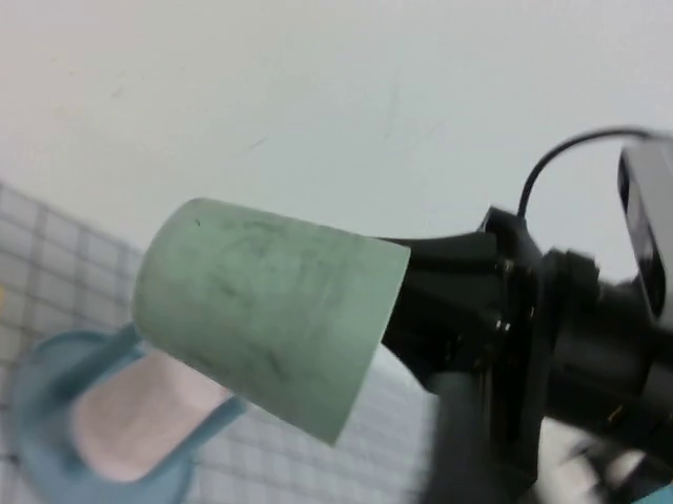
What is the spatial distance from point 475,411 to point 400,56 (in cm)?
59.1

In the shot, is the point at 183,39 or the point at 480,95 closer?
the point at 183,39

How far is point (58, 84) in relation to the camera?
601mm

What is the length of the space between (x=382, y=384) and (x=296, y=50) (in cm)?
60.0

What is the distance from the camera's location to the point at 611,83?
0.721m

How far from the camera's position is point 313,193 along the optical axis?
74.6cm

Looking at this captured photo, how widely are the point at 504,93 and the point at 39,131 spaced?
48.1cm

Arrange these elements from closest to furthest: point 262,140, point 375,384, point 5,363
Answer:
point 5,363, point 262,140, point 375,384

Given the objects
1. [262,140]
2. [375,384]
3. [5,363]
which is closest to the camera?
[5,363]

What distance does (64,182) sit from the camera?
0.680 m

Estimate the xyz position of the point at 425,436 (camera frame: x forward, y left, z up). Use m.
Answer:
(1.052, -0.140, -0.291)

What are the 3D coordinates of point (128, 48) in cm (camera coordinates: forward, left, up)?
(58.9, 19.3, 19.3)

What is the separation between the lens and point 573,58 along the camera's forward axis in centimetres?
68.7

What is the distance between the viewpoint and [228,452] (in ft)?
2.303

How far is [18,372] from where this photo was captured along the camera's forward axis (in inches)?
22.48

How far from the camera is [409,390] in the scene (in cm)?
111.3

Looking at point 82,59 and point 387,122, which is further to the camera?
point 387,122

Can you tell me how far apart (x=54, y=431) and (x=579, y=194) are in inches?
25.91

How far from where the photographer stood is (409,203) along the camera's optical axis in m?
0.789

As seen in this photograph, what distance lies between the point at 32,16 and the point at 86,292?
0.954ft

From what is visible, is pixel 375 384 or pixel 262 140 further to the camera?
pixel 375 384

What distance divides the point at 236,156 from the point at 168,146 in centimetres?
7.0

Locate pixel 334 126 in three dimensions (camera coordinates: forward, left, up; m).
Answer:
(0.685, 0.005, 0.143)
